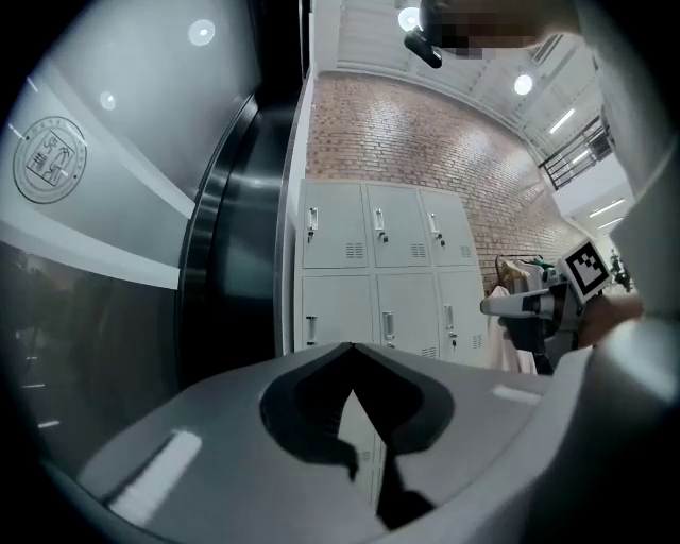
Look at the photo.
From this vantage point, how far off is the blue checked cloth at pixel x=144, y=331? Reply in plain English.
The camera can't see the blue checked cloth from here.
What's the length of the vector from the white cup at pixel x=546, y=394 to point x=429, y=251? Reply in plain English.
I don't see the white cup anywhere in the frame.
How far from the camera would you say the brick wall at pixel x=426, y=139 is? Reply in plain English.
The brick wall at pixel x=426, y=139 appears at a camera distance of 56.2 inches.
